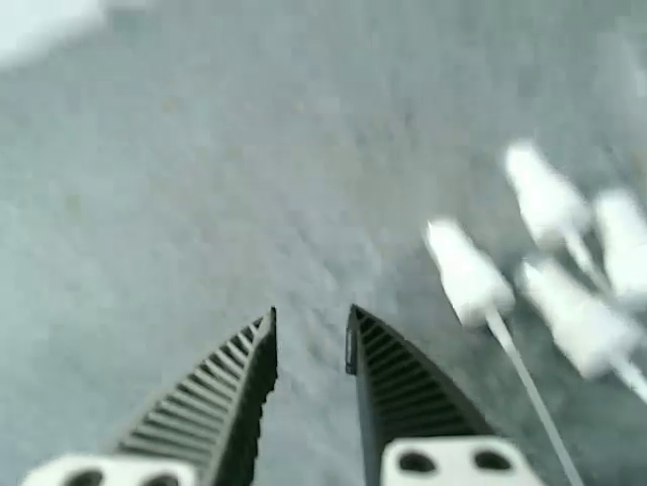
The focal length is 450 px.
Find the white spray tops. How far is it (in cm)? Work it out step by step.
Pixel: (467, 274)
Endpoints: (442, 219), (487, 308)
Span in the image = sqrt((487 - 442)**2 + (308 - 219)**2) = 100 px
Real span ~ 4.2 cm
Depth = focal length * real span / span in the image = 450 * 4.2 / 100 = 18.9 cm
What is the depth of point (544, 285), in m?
0.169
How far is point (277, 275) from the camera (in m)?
0.207
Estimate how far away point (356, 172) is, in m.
0.214
